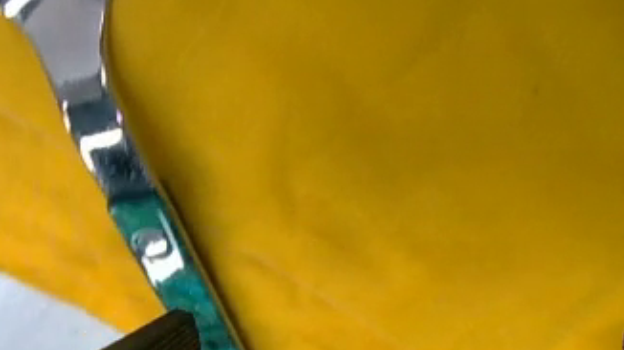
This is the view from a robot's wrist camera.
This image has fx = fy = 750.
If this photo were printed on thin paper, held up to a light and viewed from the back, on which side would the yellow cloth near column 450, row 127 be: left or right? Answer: Left
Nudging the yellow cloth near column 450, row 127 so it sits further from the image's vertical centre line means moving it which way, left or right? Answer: Right
